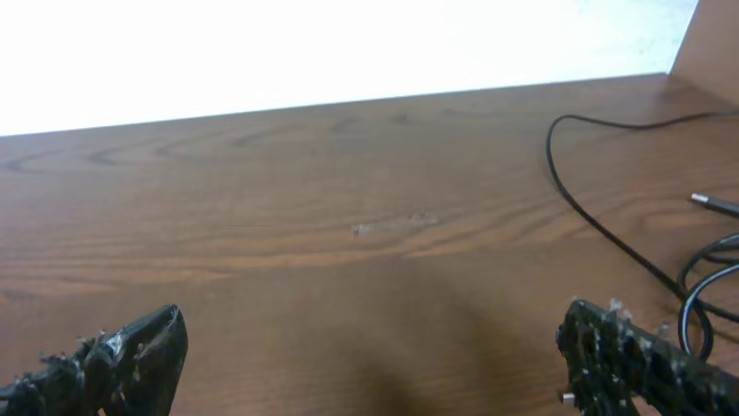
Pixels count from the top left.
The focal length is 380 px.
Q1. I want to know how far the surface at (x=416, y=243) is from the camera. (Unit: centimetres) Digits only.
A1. 34

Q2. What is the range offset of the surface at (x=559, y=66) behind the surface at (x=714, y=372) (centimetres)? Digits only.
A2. 54

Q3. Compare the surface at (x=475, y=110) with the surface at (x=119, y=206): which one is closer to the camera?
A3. surface at (x=119, y=206)

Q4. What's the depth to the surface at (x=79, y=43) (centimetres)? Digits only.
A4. 52

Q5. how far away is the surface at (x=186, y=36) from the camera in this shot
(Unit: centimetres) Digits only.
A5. 52

